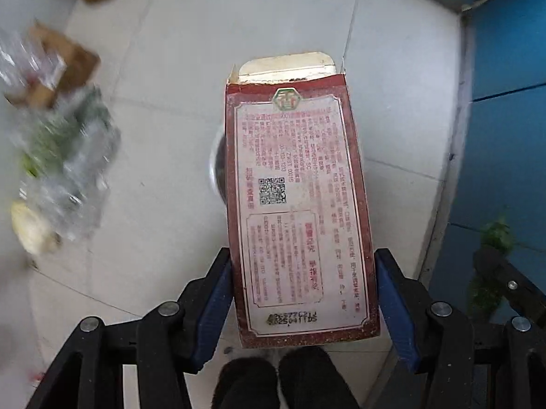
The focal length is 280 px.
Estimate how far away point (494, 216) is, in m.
0.512
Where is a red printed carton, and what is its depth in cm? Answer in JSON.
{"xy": [299, 207], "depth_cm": 11.5}
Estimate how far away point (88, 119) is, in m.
0.545
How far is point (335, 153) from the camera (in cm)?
12.0
